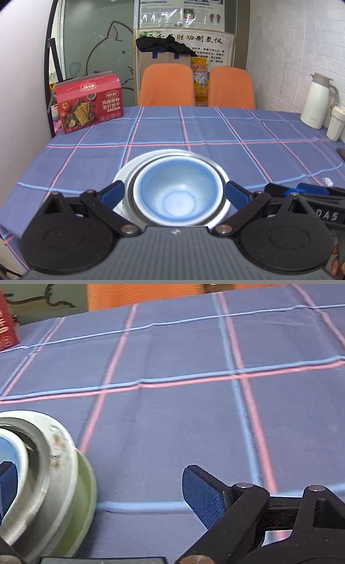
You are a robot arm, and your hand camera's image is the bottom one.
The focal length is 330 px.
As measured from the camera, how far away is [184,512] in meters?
0.23

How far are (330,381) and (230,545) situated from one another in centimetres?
29.6

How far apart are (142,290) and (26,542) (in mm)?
901

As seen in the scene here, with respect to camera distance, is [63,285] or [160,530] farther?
[63,285]

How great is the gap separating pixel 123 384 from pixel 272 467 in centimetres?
20.0

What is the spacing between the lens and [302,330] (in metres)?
0.41

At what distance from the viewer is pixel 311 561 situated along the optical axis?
61mm

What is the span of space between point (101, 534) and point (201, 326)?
336mm

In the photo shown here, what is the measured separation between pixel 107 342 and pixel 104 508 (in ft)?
0.98

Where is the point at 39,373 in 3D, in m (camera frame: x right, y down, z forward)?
(-0.185, -0.070, 0.431)

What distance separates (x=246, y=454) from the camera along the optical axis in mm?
264

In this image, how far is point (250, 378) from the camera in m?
0.34

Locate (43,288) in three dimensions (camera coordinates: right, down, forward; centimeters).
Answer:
(-63.8, -68.7, 147.8)

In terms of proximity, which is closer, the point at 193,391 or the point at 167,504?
the point at 167,504

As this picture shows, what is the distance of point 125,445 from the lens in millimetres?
293

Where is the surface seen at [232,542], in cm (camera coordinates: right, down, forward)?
(1.4, 2.7, 7.1)

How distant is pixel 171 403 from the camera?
331mm

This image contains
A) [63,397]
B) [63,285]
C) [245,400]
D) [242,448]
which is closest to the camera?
[242,448]

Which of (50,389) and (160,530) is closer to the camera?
(160,530)

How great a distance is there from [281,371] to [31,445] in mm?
263

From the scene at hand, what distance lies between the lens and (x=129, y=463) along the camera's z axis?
0.28 metres

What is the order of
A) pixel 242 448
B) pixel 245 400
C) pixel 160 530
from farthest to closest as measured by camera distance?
pixel 245 400
pixel 242 448
pixel 160 530

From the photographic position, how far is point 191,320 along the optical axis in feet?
1.58
